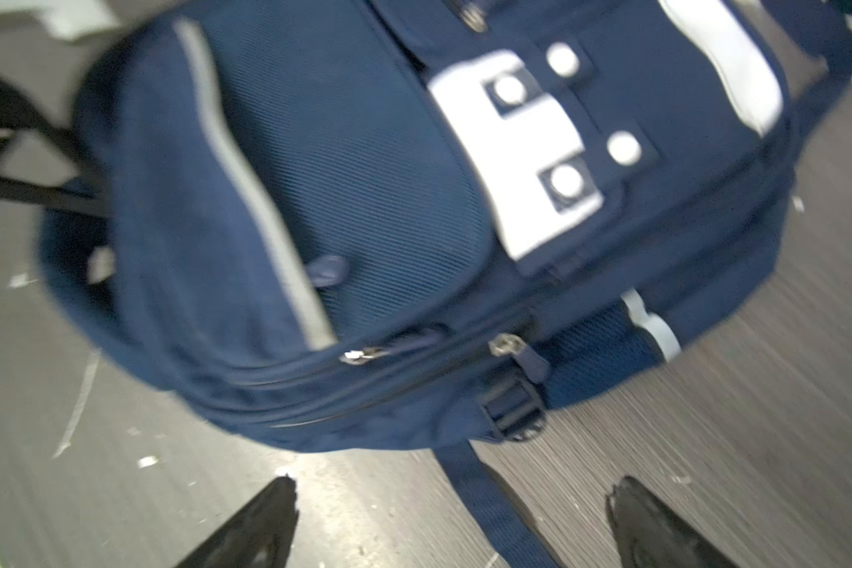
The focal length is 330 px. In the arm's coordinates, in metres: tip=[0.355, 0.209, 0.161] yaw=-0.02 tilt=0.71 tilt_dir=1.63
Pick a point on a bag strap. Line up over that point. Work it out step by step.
Bag strap: pixel (515, 542)
Where the gripper would land: (471, 438)
Gap right in the image ≈ 0.026 m
Gap up in the image ≈ -0.066 m
Image right, in the arm's axes = (cos(yaw), sin(yaw)) = (cos(-0.02), sin(-0.02)) = (1.000, -0.020)
Image up, in the arm's axes = (-sin(yaw), cos(yaw)) = (0.020, 1.000)
Move = gap right · image right + gap up · image up = 0.026 · (1.000, -0.020) + (-0.066) · (0.020, 1.000) = (0.025, -0.067) m
New position = tip + move = (0.355, 0.209) + (0.025, -0.067) = (0.380, 0.142) m
Length of the move = √(0.025² + (-0.067)²) = 0.072 m
Already lined up (within 0.02 m)? 0.072 ≥ 0.02, so no
